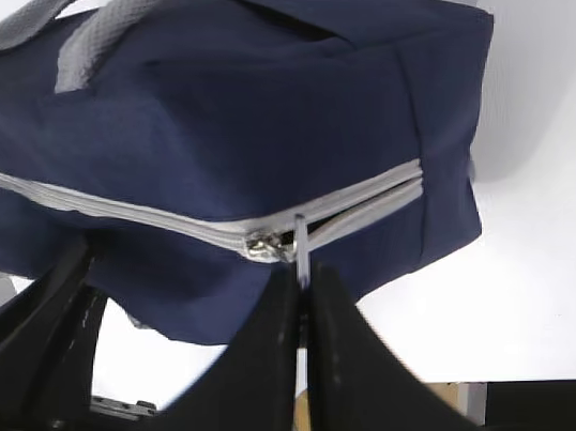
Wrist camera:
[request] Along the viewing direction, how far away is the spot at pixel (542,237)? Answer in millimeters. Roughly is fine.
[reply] 329
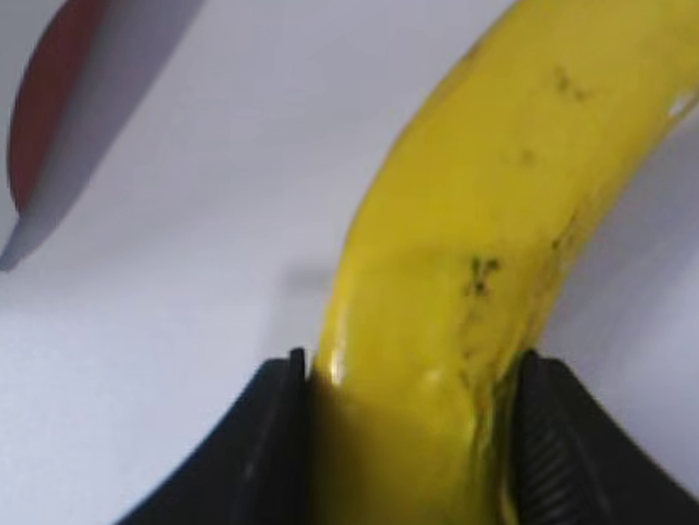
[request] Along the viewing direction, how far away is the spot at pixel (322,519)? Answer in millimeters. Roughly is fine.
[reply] 108
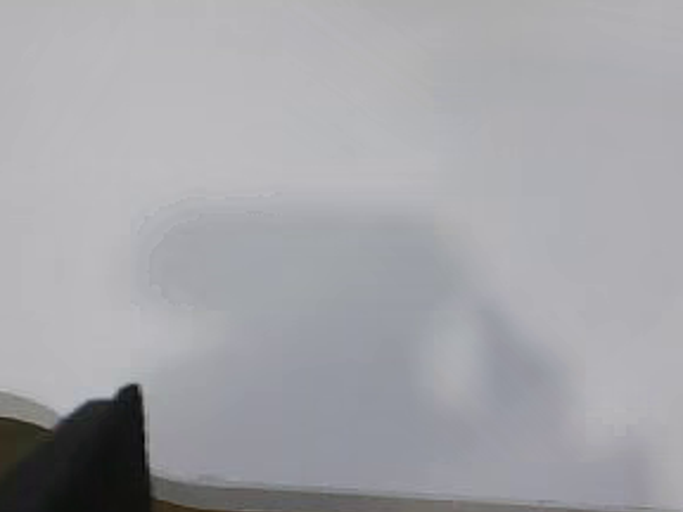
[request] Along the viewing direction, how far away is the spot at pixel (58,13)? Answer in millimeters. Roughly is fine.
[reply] 425
